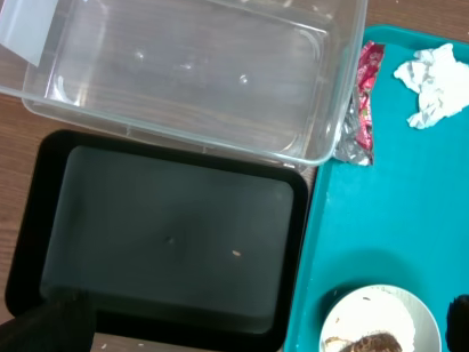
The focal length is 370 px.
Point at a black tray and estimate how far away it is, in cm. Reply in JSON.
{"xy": [163, 228], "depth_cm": 39.6}
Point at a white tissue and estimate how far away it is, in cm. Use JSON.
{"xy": [439, 78], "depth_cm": 40.2}
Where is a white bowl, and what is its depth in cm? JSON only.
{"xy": [425, 350], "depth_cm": 37.8}
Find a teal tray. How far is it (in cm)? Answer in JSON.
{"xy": [429, 224], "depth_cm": 41.7}
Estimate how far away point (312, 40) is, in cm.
42.3
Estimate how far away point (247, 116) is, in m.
0.413
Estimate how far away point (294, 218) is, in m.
0.404
